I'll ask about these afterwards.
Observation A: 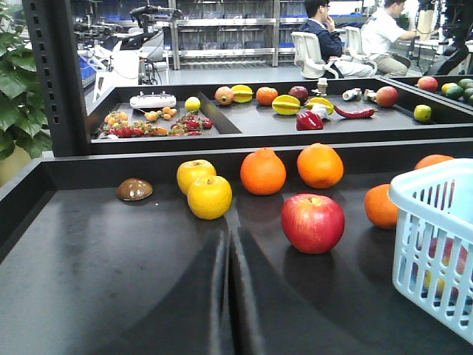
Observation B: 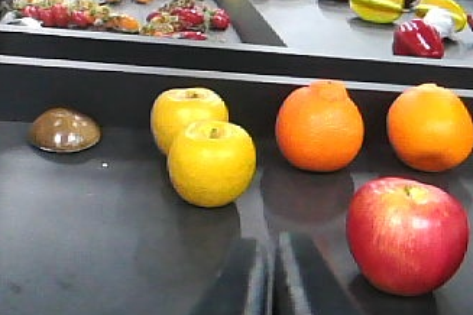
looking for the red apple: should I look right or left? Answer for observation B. right
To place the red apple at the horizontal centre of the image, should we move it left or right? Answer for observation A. left
